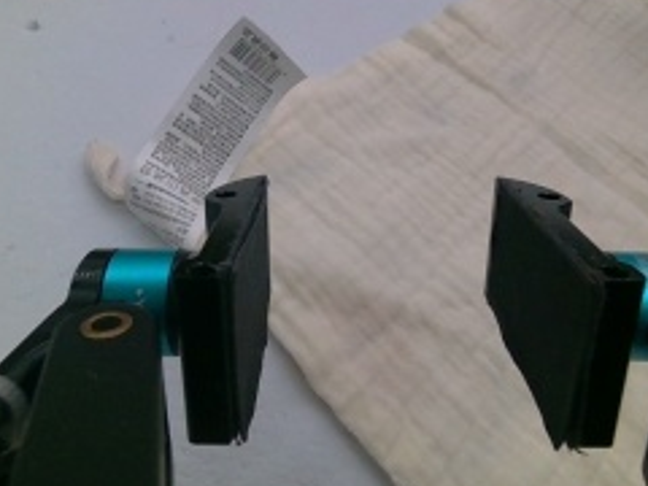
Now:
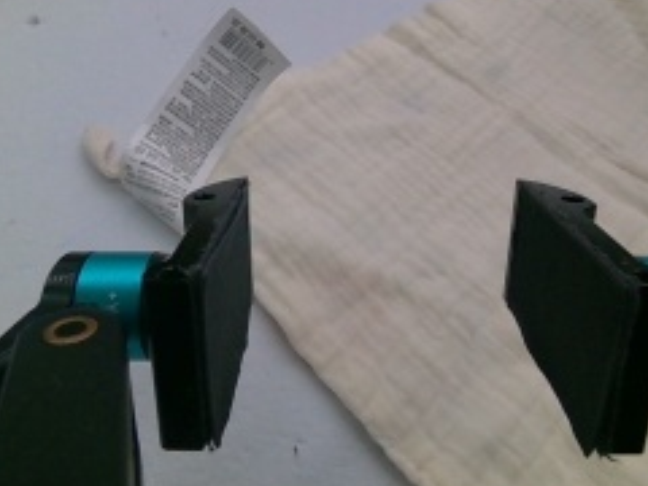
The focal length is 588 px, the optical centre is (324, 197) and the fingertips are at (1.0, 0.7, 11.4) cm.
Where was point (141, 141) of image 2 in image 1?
[147, 161]
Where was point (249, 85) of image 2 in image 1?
[262, 98]
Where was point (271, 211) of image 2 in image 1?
[285, 236]
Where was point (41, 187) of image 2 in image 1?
[42, 210]
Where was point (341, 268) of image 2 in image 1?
[361, 298]
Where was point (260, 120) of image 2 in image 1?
[273, 134]
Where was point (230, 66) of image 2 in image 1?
[241, 78]
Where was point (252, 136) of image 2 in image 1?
[264, 152]
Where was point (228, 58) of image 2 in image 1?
[238, 69]
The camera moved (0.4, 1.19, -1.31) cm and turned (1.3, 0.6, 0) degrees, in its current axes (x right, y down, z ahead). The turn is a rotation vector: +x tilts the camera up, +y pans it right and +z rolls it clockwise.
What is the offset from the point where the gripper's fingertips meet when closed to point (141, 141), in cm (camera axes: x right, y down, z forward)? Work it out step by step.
In image 1: (147, 161)
Lens distortion: small
Without the rotation = (147, 161) rotated by (-1.3, -0.6, 0) degrees = (140, 174)
Parallax in y = 174 - 141 = 33 px
Pixels from centre = 174 - 197 = -23 px
Depth = (focal length × move down - pixels from centre × move ahead) / parallax = (588 × 1.19 - (-23) × (-1.31)) / 33 = (699.72 - 30.13) / 33 = 669.59 / 33 = 20.3 cm
Right of the camera = (x - centre x) × depth / focal length = (141 - 324) × 20.3 / 588 = -6.3 cm
Down from the camera = (y - centre y) × depth / focal length = (141 - 197) × 20.3 / 588 = -1.9 cm
Offset = (right, down, depth) - fingertips = (-6.3, -1.9, 20.3) - (1.0, 0.7, 11.4) = (-7.3, -2.6, 8.9) cm
Between the fingers? no
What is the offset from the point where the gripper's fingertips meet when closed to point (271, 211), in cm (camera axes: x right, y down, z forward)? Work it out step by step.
In image 1: (285, 236)
Lens distortion: small
Without the rotation = (285, 236) rotated by (-1.3, -0.6, 0) degrees = (279, 249)
Parallax in y = 249 - 211 = 38 px
Pixels from centre = 249 - 197 = 52 px
Depth = (focal length × move down - pixels from centre × move ahead) / parallax = (588 × 1.19 - 52 × (-1.31)) / 38 = (699.72 - (-68.12)) / 38 = 767.84 / 38 = 20.2 cm
Right of the camera = (x - centre x) × depth / focal length = (271 - 324) × 20.2 / 588 = -1.8 cm
Down from the camera = (y - centre y) × depth / focal length = (211 - 197) × 20.2 / 588 = 0.5 cm
Offset = (right, down, depth) - fingertips = (-1.8, 0.5, 20.2) - (1.0, 0.7, 11.4) = (-2.8, -0.2, 8.8) cm
Between the fingers? no
